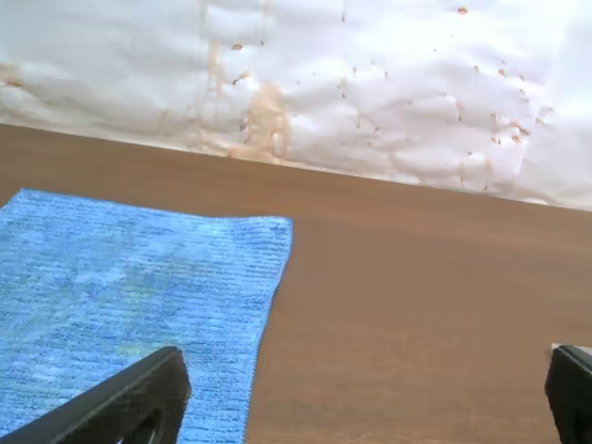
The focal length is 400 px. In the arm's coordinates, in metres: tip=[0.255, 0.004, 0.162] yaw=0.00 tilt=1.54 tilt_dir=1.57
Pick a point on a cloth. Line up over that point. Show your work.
Cloth: at (107, 296)
Going straight down, the gripper lands: below the picture
Gap right in the picture ≈ -0.193 m
Gap up in the picture ≈ 0.177 m
Picture right, in the arm's axes = (cos(yaw), sin(yaw)) = (cos(0.00), sin(0.00)) = (1.000, 0.000)
Picture up, in the arm's axes = (-sin(yaw), cos(yaw)) = (0.000, 1.000)
Move = gap right · picture right + gap up · picture up = -0.193 · (1.000, 0.000) + 0.177 · (0.000, 1.000) = (-0.193, 0.177) m
New position = tip + move = (0.255, 0.004) + (-0.193, 0.177) = (0.062, 0.181) m
Distance to move = √((-0.193)² + 0.177²) = 0.262 m
Lined up before the move (within 0.02 m)? 0.262 ≥ 0.02, so no
